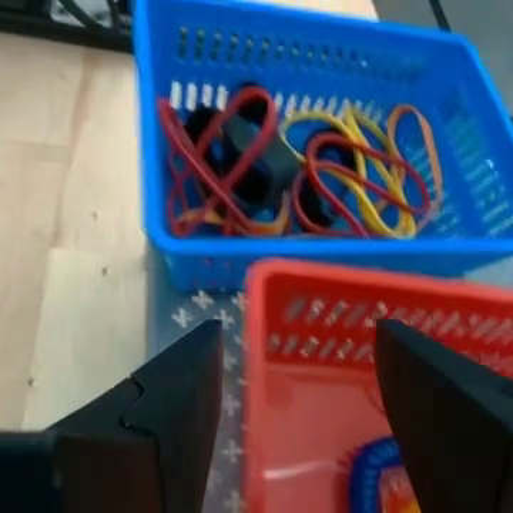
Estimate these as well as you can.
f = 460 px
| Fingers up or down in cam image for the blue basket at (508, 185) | up |
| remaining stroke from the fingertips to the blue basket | 3.5 inches |
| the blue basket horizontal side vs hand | right |
